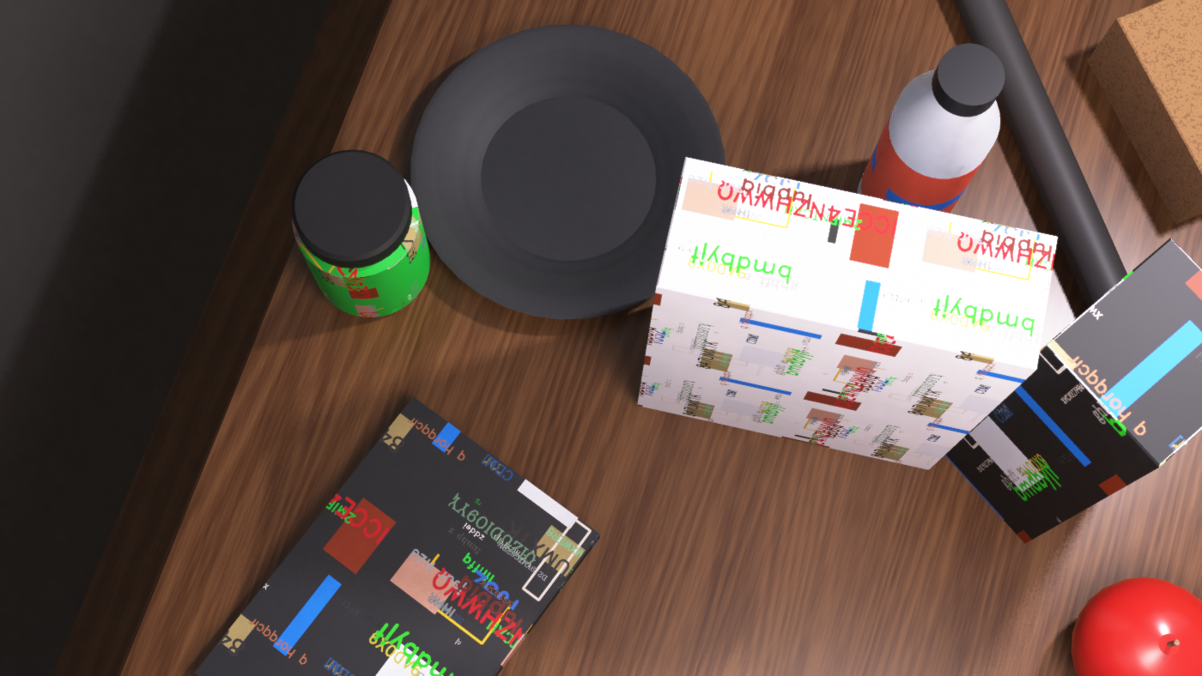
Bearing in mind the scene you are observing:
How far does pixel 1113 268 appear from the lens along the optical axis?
86.3 centimetres

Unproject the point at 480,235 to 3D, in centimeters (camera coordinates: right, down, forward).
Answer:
(-6.3, -5.4, 87.9)

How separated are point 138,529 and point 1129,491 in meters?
0.91

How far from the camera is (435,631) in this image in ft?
2.69

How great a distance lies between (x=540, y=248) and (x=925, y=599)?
26.8 centimetres

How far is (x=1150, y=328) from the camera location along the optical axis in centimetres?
66.8

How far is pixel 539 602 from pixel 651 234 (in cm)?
20.2

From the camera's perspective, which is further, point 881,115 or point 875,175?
point 881,115

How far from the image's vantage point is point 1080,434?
69.7cm

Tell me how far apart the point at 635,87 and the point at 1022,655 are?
1.172ft

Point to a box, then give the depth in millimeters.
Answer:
(840, 315), 662 millimeters

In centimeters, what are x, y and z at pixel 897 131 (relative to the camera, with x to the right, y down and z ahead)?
(14.0, -9.7, 78.9)

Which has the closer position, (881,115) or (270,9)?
(881,115)

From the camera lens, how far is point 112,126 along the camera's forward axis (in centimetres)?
118.3

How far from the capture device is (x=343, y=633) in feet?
2.68

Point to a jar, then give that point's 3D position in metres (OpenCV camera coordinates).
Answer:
(361, 232), at (-0.113, -0.050, 0.789)

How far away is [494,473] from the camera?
84.1cm

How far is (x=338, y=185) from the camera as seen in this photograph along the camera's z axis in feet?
2.61

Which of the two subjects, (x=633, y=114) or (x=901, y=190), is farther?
(x=633, y=114)
